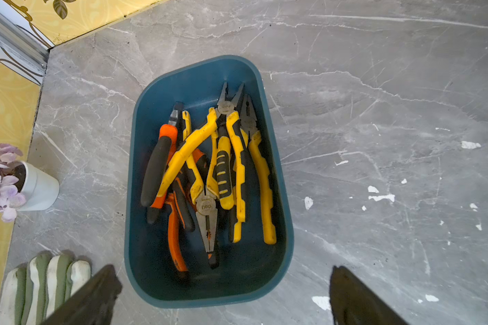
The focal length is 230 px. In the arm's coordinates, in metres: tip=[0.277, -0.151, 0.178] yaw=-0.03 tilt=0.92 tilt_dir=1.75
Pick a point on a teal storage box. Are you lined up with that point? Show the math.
Teal storage box: pixel (250, 271)
Where the gripper would land if it went straight down: (261, 267)
Gap right in the image: about -0.012 m
Gap up in the image: about -0.004 m
Image right, in the arm's axes = (cos(yaw), sin(yaw)) = (cos(-0.03), sin(-0.03)) = (1.000, -0.030)
Image up, in the arm's axes = (-sin(yaw), cos(yaw)) = (0.030, 1.000)
Move = gap right * image right + gap up * image up = -0.012 * (1.000, -0.030) + (-0.004) * (0.030, 1.000) = (-0.012, -0.004) m
Target = tip + move = (0.277, -0.151) + (-0.012, -0.004) = (0.265, -0.155) m
Distance to move = sqrt((-0.012)^2 + (-0.004)^2) = 0.013 m
Lined up (within 0.02 m)? 0.013 < 0.02, so yes
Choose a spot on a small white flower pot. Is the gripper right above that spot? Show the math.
Small white flower pot: pixel (40, 191)
Where the gripper would land if it went straight down: (261, 267)
Gap right in the image: about -0.311 m
Gap up in the image: about 0.092 m
Image right, in the arm's axes = (cos(yaw), sin(yaw)) = (cos(-0.03), sin(-0.03)) = (1.000, -0.030)
Image up, in the arm's axes = (-sin(yaw), cos(yaw)) = (0.030, 1.000)
Move = gap right * image right + gap up * image up = -0.311 * (1.000, -0.030) + 0.092 * (0.030, 1.000) = (-0.308, 0.101) m
Target = tip + move = (0.277, -0.151) + (-0.308, 0.101) = (-0.031, -0.050) m
Distance to move = sqrt((-0.308)^2 + 0.101^2) = 0.324 m
Lined up (within 0.02 m)? 0.324 >= 0.02, so no
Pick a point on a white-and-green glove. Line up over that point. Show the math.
White-and-green glove: pixel (37, 288)
Where the gripper would land if it went straight down: (261, 267)
Gap right in the image: about -0.299 m
Gap up in the image: about -0.026 m
Image right, in the arm's axes = (cos(yaw), sin(yaw)) = (cos(-0.03), sin(-0.03)) = (1.000, -0.030)
Image up, in the arm's axes = (-sin(yaw), cos(yaw)) = (0.030, 1.000)
Move = gap right * image right + gap up * image up = -0.299 * (1.000, -0.030) + (-0.026) * (0.030, 1.000) = (-0.300, -0.017) m
Target = tip + move = (0.277, -0.151) + (-0.300, -0.017) = (-0.023, -0.168) m
Distance to move = sqrt((-0.300)^2 + (-0.017)^2) = 0.300 m
Lined up already (within 0.02 m)? 0.300 >= 0.02, so no
